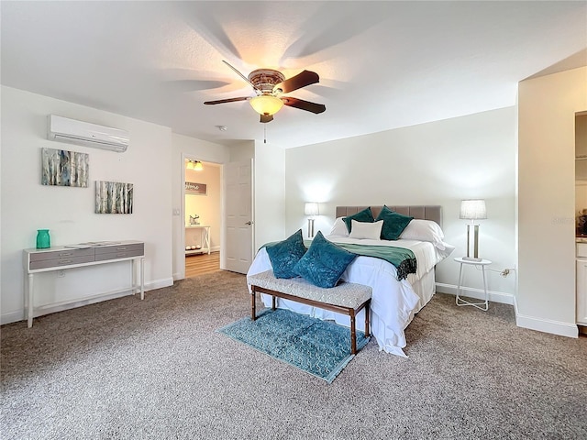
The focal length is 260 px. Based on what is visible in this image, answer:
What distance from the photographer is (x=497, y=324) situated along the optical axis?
111 inches

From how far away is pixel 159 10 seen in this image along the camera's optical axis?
1785 millimetres

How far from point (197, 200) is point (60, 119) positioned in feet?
16.3

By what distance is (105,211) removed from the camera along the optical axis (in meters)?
3.66

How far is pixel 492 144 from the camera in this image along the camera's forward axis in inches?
142

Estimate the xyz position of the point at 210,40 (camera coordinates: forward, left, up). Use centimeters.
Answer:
(211, 67, 144)

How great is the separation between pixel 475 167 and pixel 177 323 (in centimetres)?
440

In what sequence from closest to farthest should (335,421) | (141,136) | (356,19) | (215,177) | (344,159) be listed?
(335,421) → (356,19) → (141,136) → (344,159) → (215,177)

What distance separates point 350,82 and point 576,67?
6.87 feet

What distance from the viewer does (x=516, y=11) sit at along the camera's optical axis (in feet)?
5.90

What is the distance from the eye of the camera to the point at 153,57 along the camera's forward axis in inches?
91.3

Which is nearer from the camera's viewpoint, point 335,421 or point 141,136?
point 335,421

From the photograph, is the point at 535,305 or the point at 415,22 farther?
the point at 535,305

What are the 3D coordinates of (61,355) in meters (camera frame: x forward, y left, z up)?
(2.23, 1.97, -1.15)

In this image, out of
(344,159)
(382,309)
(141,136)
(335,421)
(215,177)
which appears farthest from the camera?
(215,177)

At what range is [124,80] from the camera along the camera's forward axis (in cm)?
274

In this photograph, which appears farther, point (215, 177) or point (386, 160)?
point (215, 177)

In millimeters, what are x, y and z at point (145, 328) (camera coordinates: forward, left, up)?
(2754, 1557, -1142)

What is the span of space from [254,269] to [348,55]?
2.51 meters

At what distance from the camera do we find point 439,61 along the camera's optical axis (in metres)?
2.42

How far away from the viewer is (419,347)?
233 cm

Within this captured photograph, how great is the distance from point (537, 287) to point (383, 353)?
1838mm

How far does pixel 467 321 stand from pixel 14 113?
5.62 meters
